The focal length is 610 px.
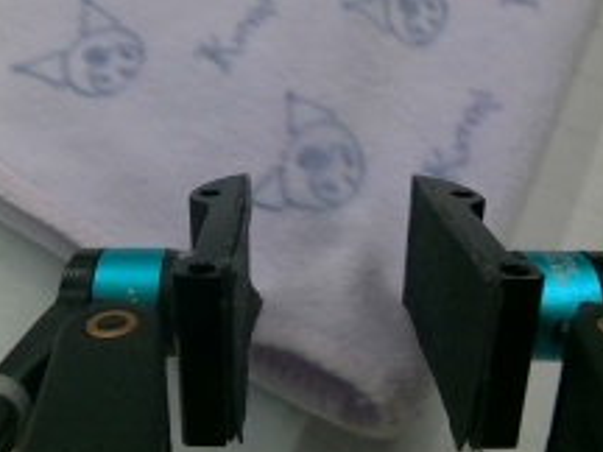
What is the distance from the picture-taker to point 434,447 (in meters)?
0.12

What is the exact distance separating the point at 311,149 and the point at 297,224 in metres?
0.02

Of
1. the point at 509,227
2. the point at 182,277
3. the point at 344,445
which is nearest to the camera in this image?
the point at 182,277

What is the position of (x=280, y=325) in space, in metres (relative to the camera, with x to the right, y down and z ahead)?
(-0.004, 0.018, 0.110)

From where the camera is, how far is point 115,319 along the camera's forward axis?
0.07 meters

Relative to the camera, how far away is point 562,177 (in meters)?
0.15

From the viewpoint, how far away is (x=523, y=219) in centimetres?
14.4

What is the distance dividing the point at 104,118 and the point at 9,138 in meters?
0.02

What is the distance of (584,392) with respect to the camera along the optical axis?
6.8 cm

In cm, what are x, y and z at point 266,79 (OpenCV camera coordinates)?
(-0.9, -3.7, 15.1)

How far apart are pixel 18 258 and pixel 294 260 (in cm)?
6.0

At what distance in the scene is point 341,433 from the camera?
0.12 m

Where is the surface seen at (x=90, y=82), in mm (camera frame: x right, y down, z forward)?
(-50, -34, 139)

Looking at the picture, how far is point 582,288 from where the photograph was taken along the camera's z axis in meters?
0.08

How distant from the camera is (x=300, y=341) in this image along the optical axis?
0.11m

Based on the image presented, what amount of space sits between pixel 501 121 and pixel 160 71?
87 mm

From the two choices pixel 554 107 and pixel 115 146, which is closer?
pixel 115 146

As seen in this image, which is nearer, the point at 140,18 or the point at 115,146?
the point at 115,146

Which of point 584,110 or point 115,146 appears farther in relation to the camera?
point 584,110

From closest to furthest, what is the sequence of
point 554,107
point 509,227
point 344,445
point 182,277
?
point 182,277, point 344,445, point 509,227, point 554,107

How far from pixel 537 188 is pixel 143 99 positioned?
9.7cm

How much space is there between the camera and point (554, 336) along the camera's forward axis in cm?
8.0
